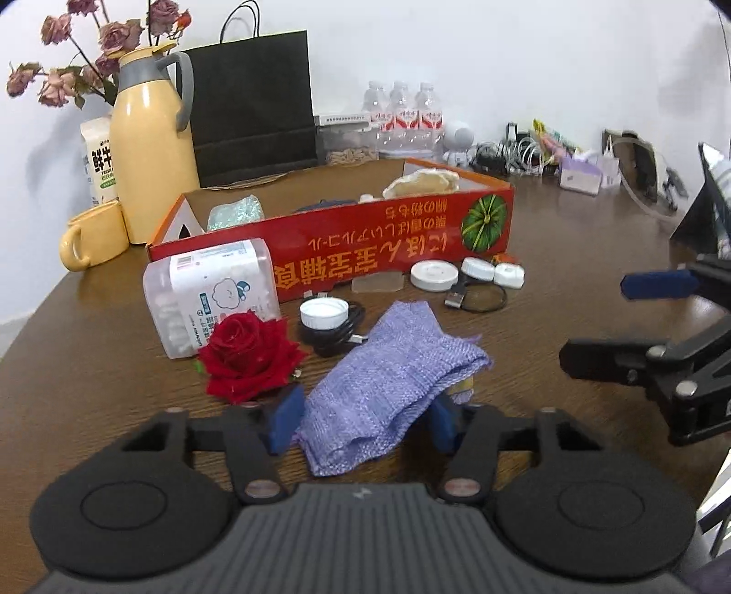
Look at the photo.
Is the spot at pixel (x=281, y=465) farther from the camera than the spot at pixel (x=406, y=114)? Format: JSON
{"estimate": false}
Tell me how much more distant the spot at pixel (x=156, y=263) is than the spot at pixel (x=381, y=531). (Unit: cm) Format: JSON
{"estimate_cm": 14.1}
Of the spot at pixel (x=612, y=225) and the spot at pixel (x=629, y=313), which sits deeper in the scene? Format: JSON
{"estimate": "spot at pixel (x=612, y=225)"}
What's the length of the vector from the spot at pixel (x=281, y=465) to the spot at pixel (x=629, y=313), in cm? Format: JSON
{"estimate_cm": 28.9}
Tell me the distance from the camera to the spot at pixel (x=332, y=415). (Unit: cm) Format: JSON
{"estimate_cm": 14.5}
